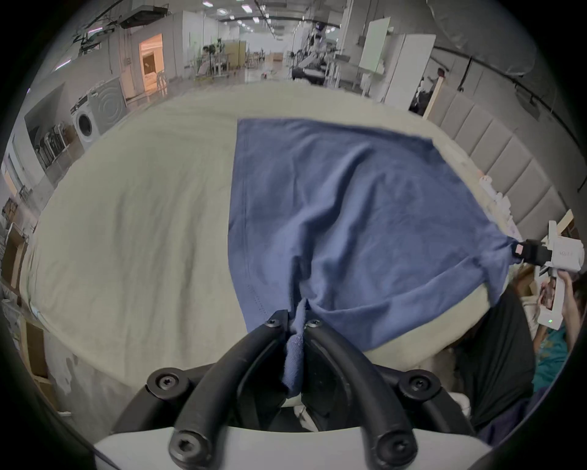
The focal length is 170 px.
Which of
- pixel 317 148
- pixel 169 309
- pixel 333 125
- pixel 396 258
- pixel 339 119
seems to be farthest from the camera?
pixel 339 119

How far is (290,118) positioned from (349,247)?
35.4 cm

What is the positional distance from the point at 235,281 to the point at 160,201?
16.0 cm

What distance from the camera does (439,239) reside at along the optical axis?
21.8cm

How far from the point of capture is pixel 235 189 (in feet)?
0.698

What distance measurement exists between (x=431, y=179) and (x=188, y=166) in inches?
19.17

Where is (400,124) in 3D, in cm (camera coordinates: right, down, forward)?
(45.3, -47.0, 54.6)

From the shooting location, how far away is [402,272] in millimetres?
180

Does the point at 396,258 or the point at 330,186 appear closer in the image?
the point at 396,258

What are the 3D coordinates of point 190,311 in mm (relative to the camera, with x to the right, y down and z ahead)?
(-97, 72, 137)

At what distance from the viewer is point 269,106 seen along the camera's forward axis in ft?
1.345

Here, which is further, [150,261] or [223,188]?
[223,188]

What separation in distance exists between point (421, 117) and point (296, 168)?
1.333 meters

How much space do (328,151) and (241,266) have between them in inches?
9.54

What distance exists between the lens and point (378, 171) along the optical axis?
27.5 cm

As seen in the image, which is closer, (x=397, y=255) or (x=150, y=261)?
(x=150, y=261)

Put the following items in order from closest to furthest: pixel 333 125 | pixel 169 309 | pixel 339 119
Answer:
pixel 169 309 < pixel 333 125 < pixel 339 119

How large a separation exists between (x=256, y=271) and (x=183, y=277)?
7.6cm

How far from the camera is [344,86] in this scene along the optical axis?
129.67 inches

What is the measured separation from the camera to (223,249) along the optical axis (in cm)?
17.4

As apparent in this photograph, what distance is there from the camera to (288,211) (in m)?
0.204

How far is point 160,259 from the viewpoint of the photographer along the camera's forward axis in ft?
0.500

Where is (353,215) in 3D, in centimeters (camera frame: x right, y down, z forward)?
(7.5, -2.6, 20.9)
